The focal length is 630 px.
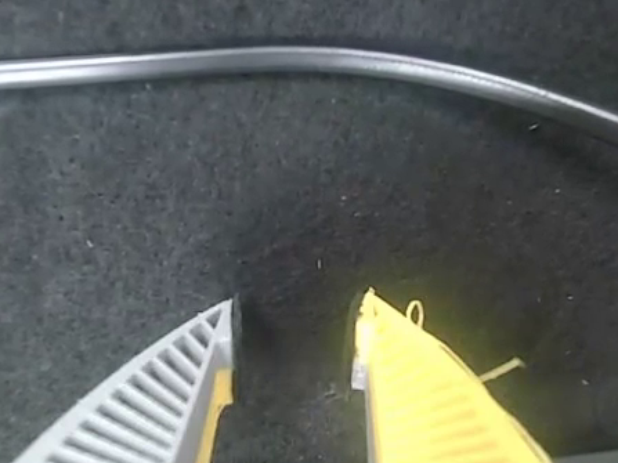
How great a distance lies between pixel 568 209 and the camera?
123mm

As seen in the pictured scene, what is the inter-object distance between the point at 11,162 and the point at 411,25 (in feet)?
0.249

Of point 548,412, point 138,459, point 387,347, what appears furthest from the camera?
point 548,412

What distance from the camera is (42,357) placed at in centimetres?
12.4

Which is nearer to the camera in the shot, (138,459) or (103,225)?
(138,459)

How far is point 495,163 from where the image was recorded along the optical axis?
0.119 meters

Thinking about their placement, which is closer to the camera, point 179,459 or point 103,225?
point 179,459

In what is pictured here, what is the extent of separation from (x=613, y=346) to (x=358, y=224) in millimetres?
60

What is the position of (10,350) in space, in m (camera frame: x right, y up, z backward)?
(-0.059, -0.023, -0.124)

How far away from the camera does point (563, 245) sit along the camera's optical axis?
0.125 meters

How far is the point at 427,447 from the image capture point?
8.6 cm

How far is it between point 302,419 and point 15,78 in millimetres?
85

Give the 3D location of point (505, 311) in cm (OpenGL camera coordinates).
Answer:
(4.0, -1.6, -12.8)

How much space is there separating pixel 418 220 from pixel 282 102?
0.112ft

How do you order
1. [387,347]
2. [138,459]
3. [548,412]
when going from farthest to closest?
[548,412] → [387,347] → [138,459]

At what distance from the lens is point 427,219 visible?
0.398ft

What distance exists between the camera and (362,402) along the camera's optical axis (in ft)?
0.427

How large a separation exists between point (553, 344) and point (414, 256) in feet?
0.117

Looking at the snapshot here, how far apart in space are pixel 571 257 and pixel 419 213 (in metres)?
0.032

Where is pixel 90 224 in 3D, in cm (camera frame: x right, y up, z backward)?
(-4.1, 0.1, -11.8)

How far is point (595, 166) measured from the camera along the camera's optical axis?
12.1cm

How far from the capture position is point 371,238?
12.2 cm
